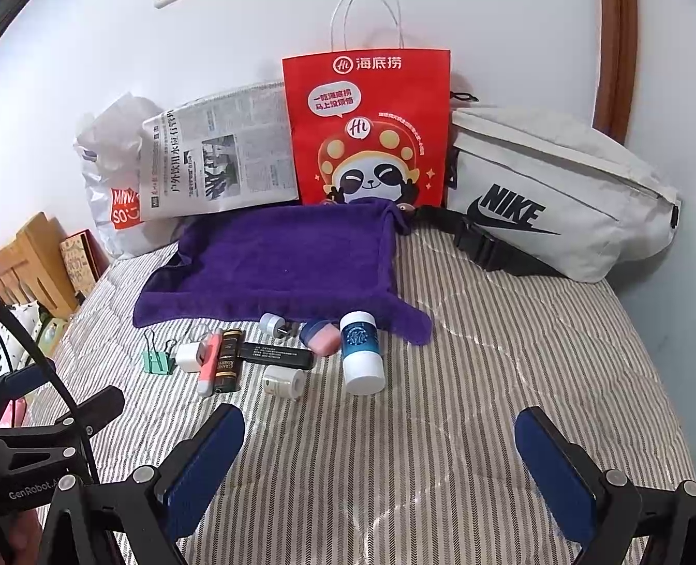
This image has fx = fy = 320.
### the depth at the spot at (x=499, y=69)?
about 39.8 cm

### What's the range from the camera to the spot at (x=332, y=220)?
about 49.0 cm

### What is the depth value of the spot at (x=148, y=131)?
about 42.9 cm

